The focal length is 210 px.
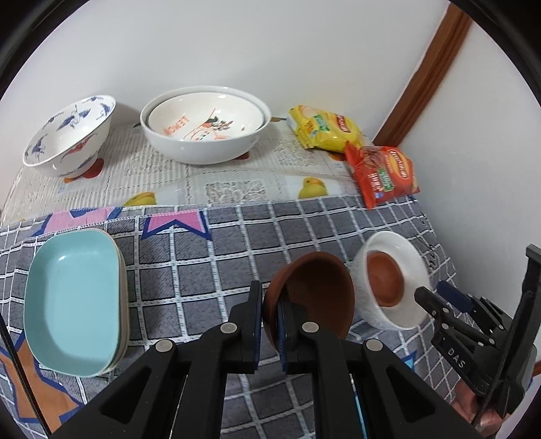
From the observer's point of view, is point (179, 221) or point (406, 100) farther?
point (406, 100)

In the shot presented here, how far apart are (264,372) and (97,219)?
248mm

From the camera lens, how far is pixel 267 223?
0.255m

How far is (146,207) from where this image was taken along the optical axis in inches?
8.51

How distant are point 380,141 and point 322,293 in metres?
0.612

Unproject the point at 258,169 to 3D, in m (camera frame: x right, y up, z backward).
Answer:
(-0.012, 0.098, -0.298)

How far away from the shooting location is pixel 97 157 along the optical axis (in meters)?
0.245

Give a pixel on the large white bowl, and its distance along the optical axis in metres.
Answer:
(203, 149), 0.223 metres

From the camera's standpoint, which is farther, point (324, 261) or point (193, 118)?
point (193, 118)

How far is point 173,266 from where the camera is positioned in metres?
0.200

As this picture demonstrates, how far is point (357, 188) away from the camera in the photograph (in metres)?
0.335

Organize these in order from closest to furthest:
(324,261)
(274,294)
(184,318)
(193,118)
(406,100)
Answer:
(274,294)
(324,261)
(184,318)
(193,118)
(406,100)

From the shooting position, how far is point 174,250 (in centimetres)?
20.8

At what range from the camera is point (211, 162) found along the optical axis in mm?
261

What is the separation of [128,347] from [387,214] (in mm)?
431

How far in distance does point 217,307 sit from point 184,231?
0.093 metres

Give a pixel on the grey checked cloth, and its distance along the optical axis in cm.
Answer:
[203, 263], 21.1 cm

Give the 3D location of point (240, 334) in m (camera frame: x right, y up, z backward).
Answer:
(-0.010, -0.040, -0.077)

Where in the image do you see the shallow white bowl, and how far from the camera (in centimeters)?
(206, 122), 31.9 centimeters

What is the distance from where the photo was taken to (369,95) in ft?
1.326
